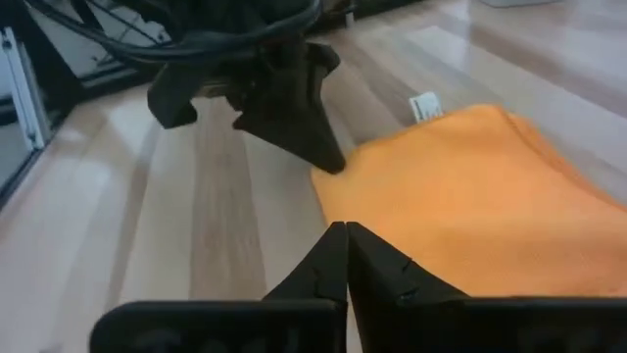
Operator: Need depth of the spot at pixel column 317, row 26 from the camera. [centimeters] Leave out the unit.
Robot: 46.5
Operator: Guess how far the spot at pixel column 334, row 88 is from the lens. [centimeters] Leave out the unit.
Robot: 33.4
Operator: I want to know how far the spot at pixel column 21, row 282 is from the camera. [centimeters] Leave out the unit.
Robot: 21.6
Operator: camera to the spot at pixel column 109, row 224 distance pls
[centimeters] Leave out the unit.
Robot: 24.4
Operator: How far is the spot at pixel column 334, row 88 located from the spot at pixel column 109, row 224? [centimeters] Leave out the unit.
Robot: 23.9
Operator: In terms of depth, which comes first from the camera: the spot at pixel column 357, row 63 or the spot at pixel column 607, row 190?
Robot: spot at pixel column 607, row 190
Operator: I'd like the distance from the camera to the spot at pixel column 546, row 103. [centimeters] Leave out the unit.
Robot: 24.7
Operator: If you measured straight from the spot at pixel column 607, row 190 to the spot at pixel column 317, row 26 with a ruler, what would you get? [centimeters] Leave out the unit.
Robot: 40.1
